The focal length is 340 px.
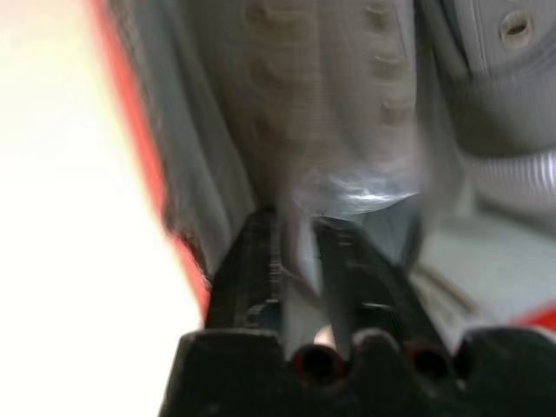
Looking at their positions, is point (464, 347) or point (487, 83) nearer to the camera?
point (464, 347)

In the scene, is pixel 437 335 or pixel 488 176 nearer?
pixel 437 335

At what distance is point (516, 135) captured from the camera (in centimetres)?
11.4

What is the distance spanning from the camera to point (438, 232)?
14.6cm

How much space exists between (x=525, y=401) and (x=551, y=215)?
0.109 m

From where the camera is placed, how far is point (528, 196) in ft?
0.412

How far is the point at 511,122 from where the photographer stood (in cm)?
11.2

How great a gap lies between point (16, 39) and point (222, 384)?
119 mm

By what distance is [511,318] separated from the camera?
136 mm

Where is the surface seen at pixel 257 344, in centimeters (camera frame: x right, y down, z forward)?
(-0.3, 2.3, 5.8)

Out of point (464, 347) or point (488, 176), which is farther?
point (488, 176)

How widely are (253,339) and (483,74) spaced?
0.105m

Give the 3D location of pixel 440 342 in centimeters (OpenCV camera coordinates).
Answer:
(3.4, 2.8, 7.0)

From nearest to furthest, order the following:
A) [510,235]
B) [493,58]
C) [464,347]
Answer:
1. [464,347]
2. [493,58]
3. [510,235]

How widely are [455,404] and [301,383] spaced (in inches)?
0.88

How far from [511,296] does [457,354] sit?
10.2 centimetres

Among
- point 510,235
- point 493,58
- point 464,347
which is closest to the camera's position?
point 464,347

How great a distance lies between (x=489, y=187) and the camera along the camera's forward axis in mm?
133

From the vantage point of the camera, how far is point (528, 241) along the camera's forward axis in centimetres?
14.3

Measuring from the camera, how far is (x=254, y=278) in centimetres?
7.3

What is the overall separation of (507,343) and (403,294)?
20 mm

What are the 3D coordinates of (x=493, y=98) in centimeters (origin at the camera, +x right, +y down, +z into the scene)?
(7.2, -3.6, 11.0)

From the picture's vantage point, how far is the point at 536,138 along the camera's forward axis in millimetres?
111
